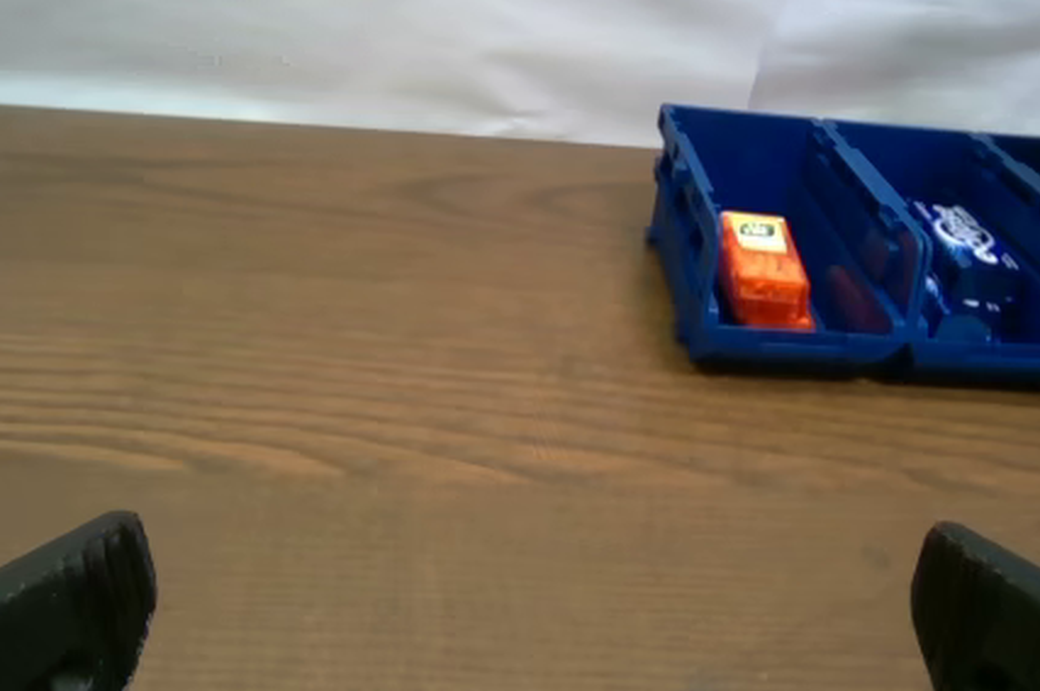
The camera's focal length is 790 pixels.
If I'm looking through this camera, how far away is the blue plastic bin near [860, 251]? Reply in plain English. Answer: The blue plastic bin near [860, 251] has a depth from the camera of 0.404 m.
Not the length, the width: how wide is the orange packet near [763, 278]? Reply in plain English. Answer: The real width of the orange packet near [763, 278] is roughly 0.042 m.
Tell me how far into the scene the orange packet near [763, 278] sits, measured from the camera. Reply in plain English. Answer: The orange packet near [763, 278] sits 0.391 m from the camera.
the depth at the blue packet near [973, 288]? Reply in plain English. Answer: From the viewpoint of this photo, the blue packet near [973, 288] is 0.411 m away.
